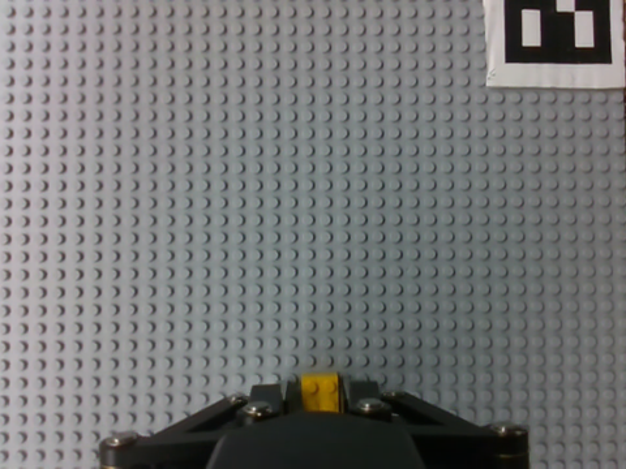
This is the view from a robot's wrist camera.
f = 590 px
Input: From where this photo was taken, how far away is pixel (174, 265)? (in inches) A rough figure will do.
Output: 11 inches
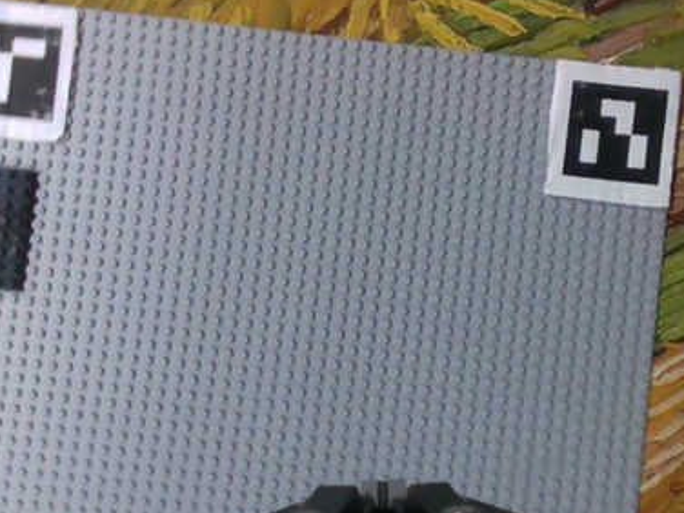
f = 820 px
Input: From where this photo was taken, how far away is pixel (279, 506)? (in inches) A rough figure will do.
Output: 16 inches
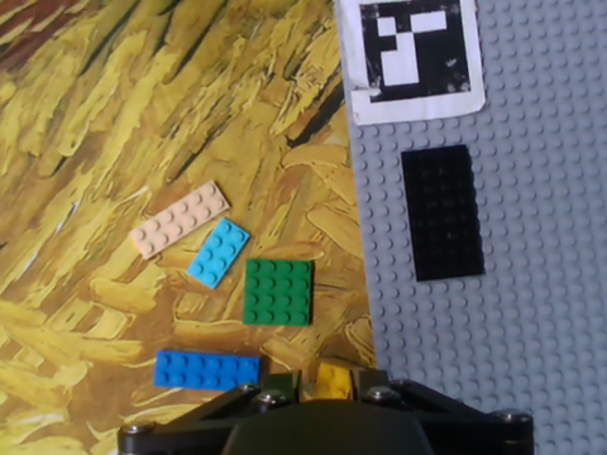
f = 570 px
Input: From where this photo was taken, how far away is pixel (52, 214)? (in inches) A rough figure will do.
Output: 11 inches
